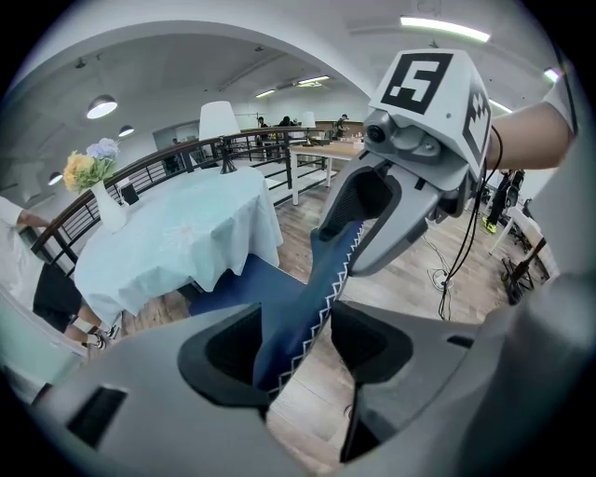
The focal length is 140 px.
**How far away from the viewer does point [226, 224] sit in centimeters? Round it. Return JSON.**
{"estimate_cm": 33}

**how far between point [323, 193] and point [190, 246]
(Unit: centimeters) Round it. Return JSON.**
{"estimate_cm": 220}

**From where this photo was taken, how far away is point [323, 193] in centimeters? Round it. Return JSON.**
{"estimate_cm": 222}

